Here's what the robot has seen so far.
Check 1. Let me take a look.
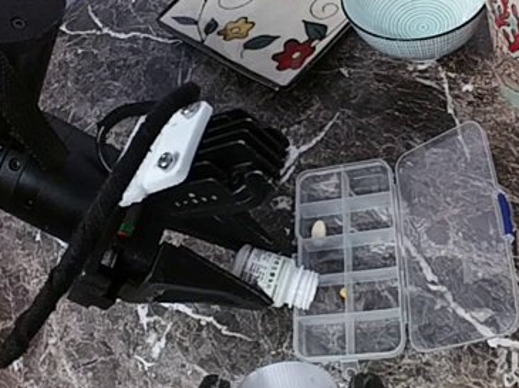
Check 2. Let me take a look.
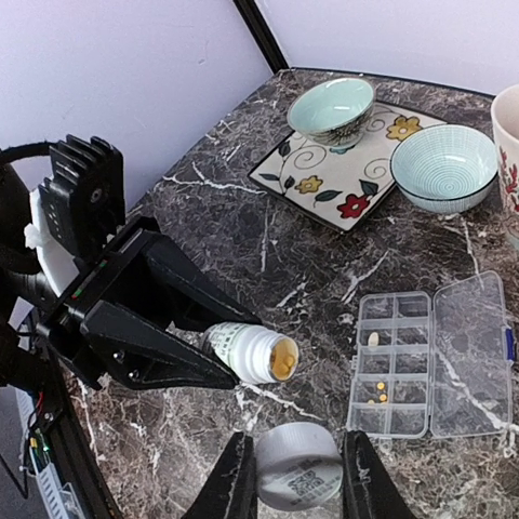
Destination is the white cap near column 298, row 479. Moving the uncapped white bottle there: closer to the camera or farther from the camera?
Closer.
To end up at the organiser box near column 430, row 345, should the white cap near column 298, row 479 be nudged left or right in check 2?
Right.
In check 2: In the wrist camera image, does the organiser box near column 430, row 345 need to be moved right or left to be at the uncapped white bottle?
Left.
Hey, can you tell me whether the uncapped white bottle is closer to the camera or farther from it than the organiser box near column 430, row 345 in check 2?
Closer.
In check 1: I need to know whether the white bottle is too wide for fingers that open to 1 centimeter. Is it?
Yes.
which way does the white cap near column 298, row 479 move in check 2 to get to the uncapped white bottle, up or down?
Up.
